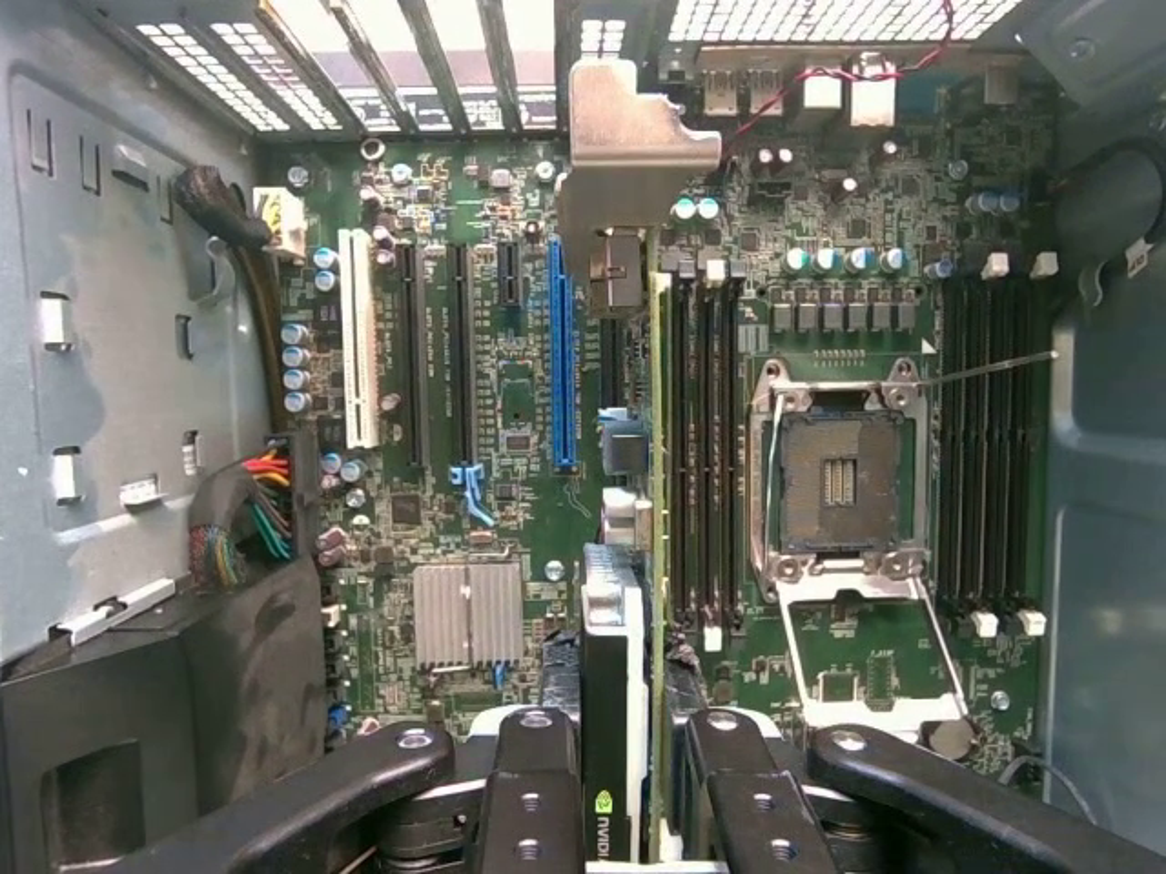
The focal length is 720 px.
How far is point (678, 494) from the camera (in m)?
0.300
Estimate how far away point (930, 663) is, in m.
0.312
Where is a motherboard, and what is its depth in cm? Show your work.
Pixel: (831, 263)
Endpoints: (298, 415), (1041, 429)
Span in pixels = √((1041 − 298)² + (429 − 415)²) = 743 px
True span ≈ 31.3 cm
Distance from the camera = focal length × true span ÷ span in pixels = 720 × 31.3 ÷ 743 = 30.3 cm
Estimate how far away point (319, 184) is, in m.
0.290
